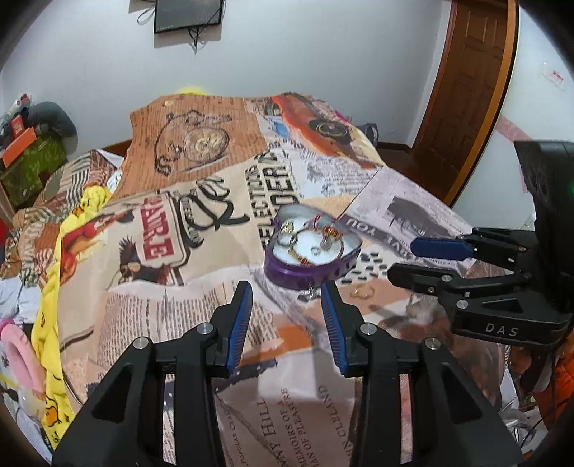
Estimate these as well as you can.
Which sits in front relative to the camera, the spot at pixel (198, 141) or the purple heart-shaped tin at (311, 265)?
purple heart-shaped tin at (311, 265)

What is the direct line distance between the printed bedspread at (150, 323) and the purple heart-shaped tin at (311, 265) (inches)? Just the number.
6.5

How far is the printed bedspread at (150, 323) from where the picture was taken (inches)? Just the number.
6.5

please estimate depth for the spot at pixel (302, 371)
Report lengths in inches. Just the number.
5.5

